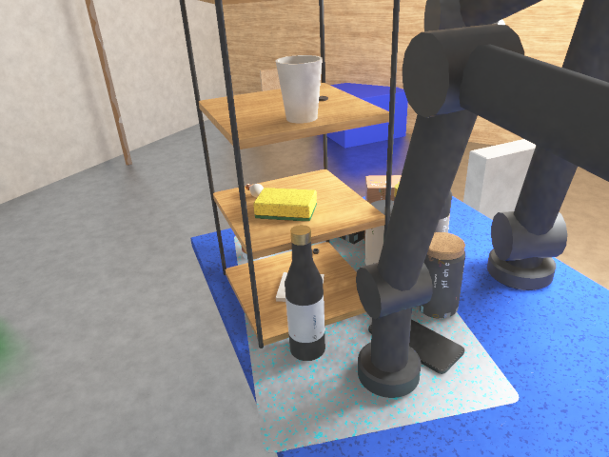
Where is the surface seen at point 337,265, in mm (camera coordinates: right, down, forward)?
(69, 77, 992)

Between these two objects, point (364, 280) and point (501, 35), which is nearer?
point (501, 35)

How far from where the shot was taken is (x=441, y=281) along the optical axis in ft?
2.643

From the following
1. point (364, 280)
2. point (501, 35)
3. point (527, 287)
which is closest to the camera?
point (501, 35)

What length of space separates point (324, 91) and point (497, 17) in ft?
0.992

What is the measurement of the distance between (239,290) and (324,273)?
0.579ft

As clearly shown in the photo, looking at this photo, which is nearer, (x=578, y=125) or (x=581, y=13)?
(x=578, y=125)

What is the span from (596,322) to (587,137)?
0.659 meters

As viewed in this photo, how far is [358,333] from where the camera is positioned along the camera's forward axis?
2.718ft

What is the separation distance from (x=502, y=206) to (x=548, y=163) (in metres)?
1.214

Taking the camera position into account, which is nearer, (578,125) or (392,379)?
(578,125)

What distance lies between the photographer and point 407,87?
1.470 ft

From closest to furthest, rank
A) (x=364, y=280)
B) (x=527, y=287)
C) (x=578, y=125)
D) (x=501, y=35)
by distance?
(x=578, y=125)
(x=501, y=35)
(x=364, y=280)
(x=527, y=287)

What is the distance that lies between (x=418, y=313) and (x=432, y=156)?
0.465 meters

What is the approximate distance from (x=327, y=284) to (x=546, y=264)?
42.8cm

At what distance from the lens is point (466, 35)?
0.401 metres

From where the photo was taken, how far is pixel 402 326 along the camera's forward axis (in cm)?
66.1

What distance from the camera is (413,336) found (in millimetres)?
804

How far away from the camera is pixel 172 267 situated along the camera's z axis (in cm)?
231.4

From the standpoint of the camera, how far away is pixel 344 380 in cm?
73.8

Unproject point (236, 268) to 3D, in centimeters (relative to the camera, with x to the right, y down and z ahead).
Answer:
(-14.4, 8.3, 100.1)

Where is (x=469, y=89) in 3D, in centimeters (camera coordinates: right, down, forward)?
(13.5, -11.3, 38.7)

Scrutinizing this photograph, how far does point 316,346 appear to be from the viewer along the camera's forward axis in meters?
0.767
